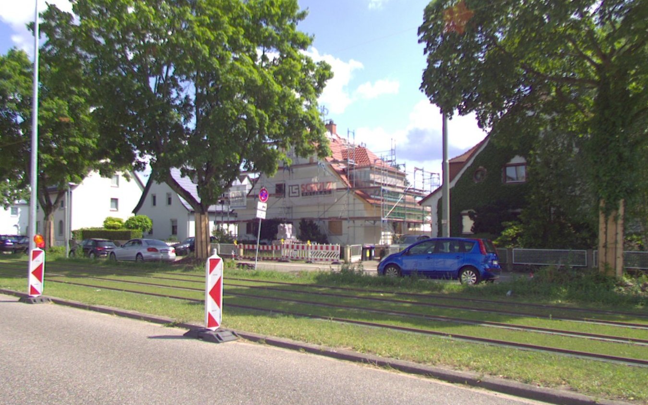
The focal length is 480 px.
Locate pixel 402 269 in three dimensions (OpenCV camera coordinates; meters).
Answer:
(2.59, 2.18, 16.15)

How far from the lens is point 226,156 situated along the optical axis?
1962cm

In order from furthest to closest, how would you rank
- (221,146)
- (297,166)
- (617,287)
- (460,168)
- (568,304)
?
(297,166)
(460,168)
(221,146)
(617,287)
(568,304)

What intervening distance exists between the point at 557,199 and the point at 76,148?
1080 inches

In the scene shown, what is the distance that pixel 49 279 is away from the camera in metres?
16.6

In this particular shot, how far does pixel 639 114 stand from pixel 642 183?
1962 mm

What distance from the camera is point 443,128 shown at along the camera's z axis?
77.6 feet

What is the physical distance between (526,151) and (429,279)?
1594 centimetres

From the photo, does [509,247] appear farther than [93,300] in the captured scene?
Yes

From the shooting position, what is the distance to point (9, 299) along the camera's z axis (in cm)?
1115

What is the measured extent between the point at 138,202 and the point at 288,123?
45201 millimetres

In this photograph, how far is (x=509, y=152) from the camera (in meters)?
27.8

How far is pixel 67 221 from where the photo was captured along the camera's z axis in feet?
176

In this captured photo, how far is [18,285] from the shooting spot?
44.4ft

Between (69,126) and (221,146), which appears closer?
(221,146)

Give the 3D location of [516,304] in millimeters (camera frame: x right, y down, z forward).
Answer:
(4350, 2263, 11104)

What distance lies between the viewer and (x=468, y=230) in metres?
29.6

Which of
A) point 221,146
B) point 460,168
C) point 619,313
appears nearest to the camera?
point 619,313

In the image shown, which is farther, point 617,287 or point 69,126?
point 69,126

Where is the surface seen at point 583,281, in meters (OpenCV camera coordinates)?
(6.65, 1.99, 12.73)

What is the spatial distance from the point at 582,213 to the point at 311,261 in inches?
546

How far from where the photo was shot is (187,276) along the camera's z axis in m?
18.2

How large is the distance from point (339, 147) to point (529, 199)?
19487 millimetres
